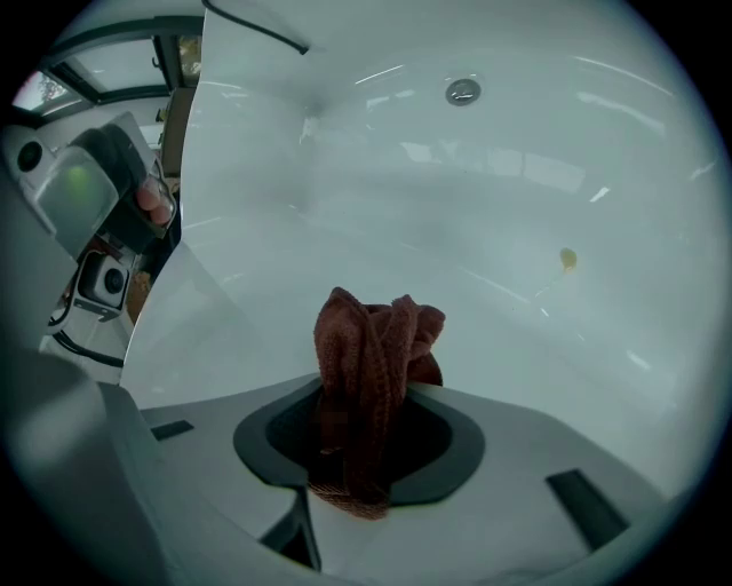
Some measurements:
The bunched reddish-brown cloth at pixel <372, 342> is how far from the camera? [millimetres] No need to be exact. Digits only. 81
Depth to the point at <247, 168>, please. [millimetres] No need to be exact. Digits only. 460
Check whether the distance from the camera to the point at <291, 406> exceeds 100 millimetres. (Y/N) N.
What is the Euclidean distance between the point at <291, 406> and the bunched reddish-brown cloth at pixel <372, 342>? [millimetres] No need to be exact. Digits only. 47
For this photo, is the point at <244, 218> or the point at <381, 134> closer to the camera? point at <381, 134>
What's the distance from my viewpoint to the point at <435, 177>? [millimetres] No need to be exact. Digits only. 261
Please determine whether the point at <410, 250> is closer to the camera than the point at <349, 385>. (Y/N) N.
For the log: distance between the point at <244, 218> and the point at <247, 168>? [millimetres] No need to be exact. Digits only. 177
